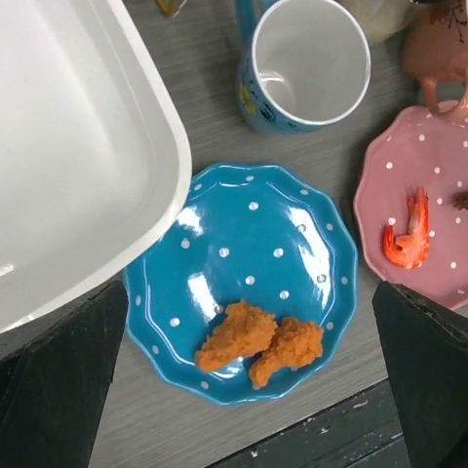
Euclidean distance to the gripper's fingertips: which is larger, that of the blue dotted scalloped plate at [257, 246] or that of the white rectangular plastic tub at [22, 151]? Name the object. The white rectangular plastic tub
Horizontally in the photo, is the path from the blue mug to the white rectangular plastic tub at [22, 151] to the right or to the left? Left
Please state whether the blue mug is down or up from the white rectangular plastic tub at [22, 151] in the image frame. Up
